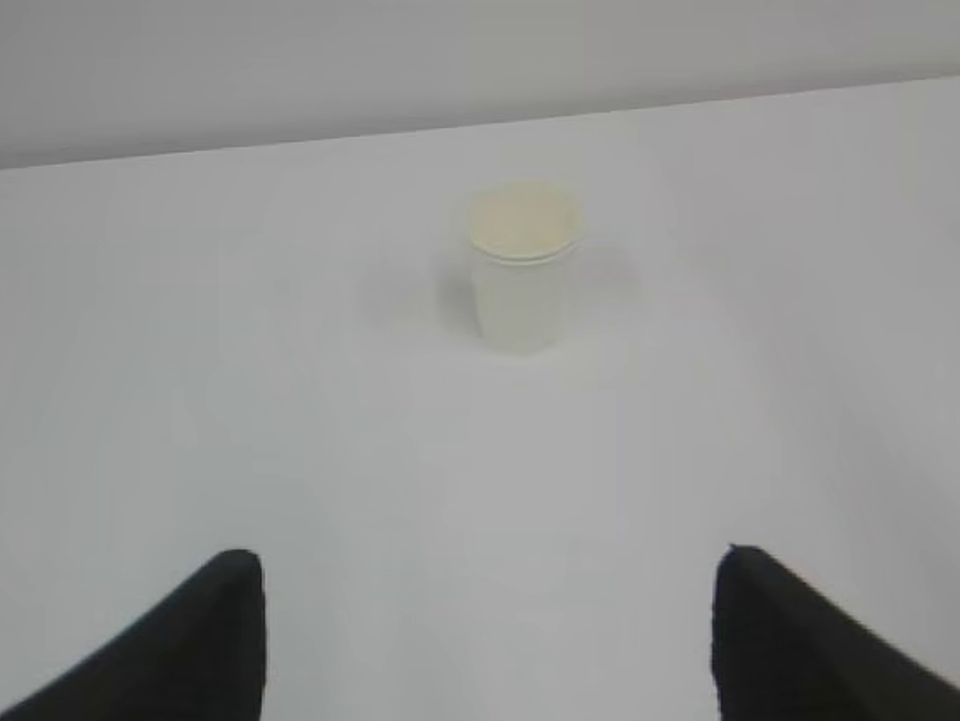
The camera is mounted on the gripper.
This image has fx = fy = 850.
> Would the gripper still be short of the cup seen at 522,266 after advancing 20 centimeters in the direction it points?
yes
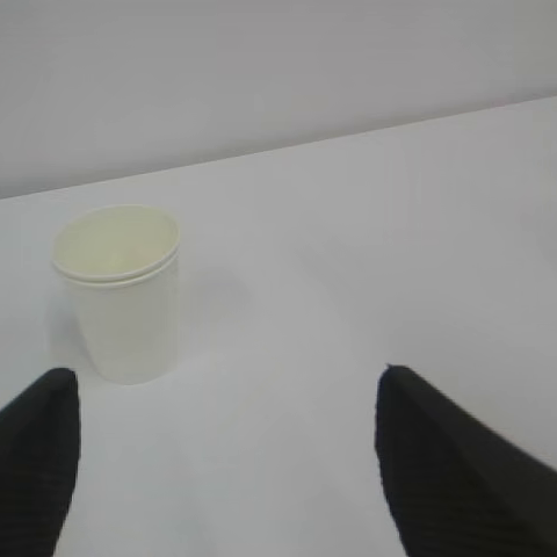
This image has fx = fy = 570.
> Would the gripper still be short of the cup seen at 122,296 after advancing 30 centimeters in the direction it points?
no
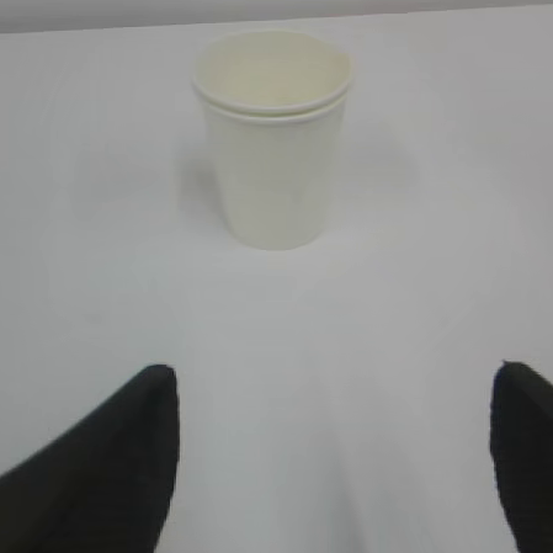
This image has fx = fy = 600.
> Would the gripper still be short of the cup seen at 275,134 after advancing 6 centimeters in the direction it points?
yes
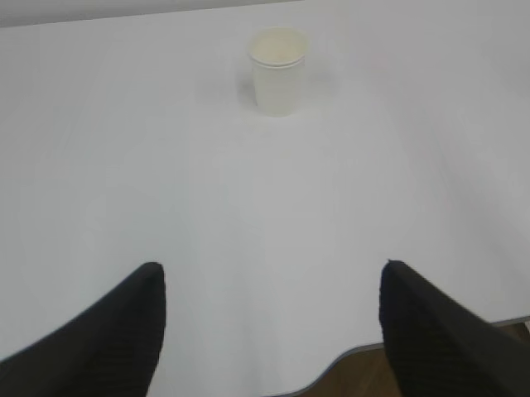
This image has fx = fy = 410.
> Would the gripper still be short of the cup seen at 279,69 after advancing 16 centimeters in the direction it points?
yes
